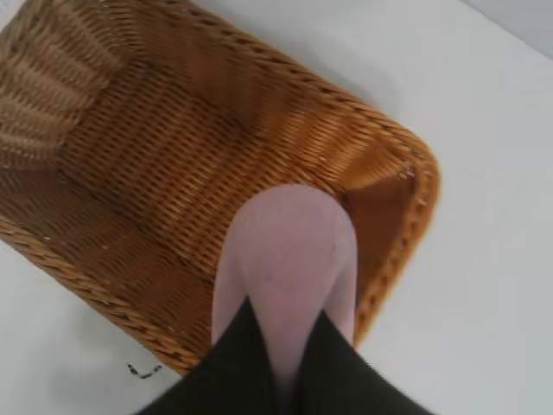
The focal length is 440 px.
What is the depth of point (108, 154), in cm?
34.9
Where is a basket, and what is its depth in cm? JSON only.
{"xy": [149, 117], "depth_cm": 35.2}
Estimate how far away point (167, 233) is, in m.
0.341
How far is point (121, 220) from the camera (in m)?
0.341
